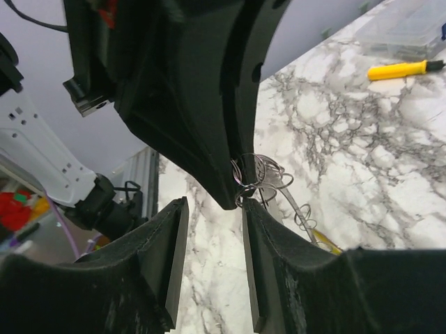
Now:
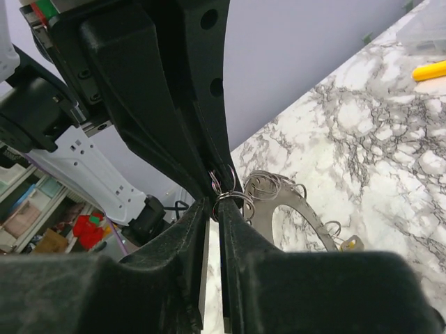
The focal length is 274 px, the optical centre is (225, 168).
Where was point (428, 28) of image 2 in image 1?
[383, 32]
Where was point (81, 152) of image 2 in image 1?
[23, 122]
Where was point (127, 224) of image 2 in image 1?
[73, 205]
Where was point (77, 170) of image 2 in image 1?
[15, 142]
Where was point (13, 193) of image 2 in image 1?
out of view
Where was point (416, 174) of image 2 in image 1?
[368, 166]
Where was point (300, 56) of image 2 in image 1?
hidden
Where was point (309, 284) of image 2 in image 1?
on the gripper
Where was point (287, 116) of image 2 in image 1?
hidden
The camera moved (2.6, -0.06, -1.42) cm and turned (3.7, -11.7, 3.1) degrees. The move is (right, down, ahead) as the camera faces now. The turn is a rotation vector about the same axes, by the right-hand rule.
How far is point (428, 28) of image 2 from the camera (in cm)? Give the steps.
In image 1: (383, 32)
Lens distortion: small
With the camera's turn undone = (383, 32) rotated by (-3.7, 11.7, -3.1) degrees = (453, 24)
Shift in x = 453 - 428 = 25 px
Pixels from centre = 453 - 225 = 228 px
Depth = (focal length * move right - pixels from centre * move ahead) / shift = (274 * 2.6 - 228 * (-1.42)) / 25 = (712.4 - (-323.76)) / 25 = 1036.16 / 25 = 41.4 cm
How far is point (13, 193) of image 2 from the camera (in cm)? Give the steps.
In image 1: out of view, so can't triangulate
Depth by eye: about 214.0 cm
